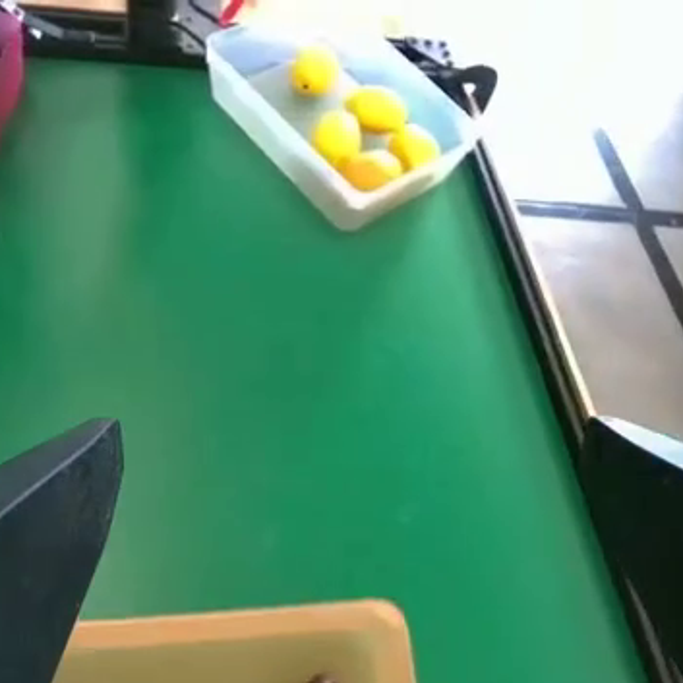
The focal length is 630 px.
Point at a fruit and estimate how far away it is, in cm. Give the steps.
Location: (378, 107)
Edges: (357, 89), (397, 128)
Span in the image = sqrt((397 - 357)^2 + (128 - 89)^2) = 56 px
True span ≈ 6.4 cm
Distance from the camera = focal length * true span / span in the image = 630 * 6.4 / 56 = 72.0 cm
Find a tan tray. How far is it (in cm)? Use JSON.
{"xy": [219, 654], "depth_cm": 41.6}
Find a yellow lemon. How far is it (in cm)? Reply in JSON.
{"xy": [413, 144], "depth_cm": 66.7}
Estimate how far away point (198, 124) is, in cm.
68.2
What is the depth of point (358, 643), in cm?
40.1
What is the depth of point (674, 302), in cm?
191.9
